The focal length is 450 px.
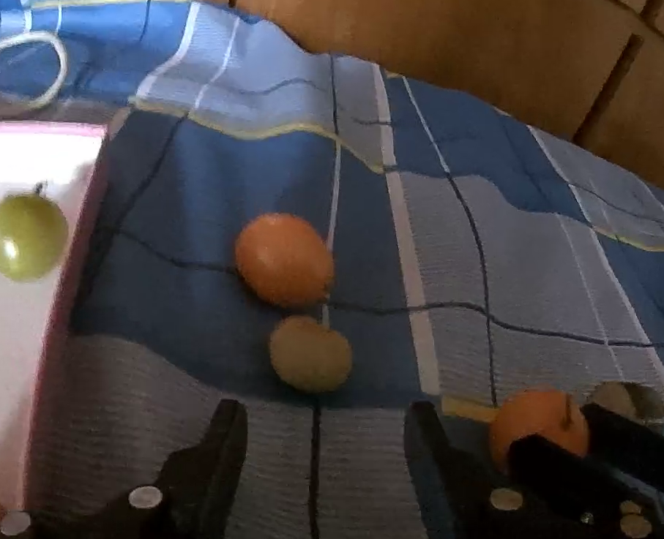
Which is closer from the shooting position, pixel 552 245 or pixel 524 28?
pixel 552 245

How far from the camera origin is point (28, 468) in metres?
0.081

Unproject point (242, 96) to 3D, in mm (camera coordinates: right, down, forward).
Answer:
(-58, -114, 278)

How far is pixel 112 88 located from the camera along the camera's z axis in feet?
0.823

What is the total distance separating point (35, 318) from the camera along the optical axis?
0.440 ft

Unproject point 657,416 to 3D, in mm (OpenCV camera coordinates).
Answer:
(142, 62, 151)

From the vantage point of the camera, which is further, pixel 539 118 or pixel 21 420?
pixel 539 118

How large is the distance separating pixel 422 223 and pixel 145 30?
280 millimetres

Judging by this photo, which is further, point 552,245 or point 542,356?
point 552,245

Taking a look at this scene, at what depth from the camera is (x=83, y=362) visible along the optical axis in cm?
12.7

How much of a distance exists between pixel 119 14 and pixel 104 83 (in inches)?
4.52

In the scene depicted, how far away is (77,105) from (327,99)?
0.159 meters

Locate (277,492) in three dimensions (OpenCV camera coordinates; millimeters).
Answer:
(-16, 68, 125)

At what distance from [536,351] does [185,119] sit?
22.9cm

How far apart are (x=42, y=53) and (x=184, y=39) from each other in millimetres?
119

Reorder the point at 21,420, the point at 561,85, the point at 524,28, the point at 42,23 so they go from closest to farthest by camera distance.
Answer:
the point at 21,420
the point at 42,23
the point at 524,28
the point at 561,85

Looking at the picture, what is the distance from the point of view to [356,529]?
0.402 ft

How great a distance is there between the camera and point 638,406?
151 millimetres

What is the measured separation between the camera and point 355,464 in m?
0.139

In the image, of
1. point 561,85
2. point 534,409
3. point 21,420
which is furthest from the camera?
point 561,85

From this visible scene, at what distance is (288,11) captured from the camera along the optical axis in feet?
1.167

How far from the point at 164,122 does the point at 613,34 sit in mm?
437

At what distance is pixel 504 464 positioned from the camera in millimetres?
137
